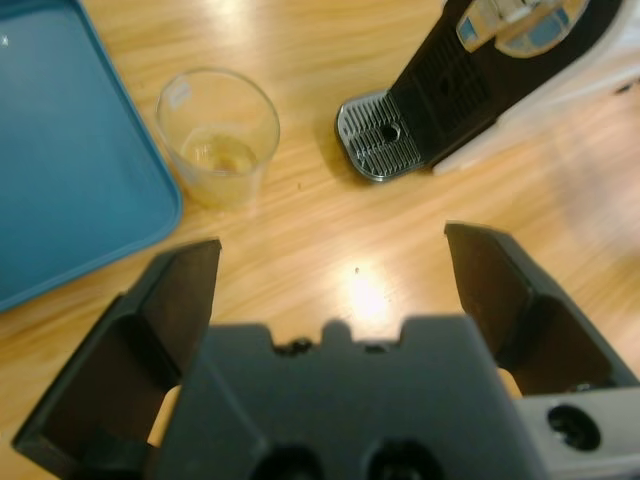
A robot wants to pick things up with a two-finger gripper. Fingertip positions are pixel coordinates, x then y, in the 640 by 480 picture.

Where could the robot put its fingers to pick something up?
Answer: [[150, 141], [284, 147]]

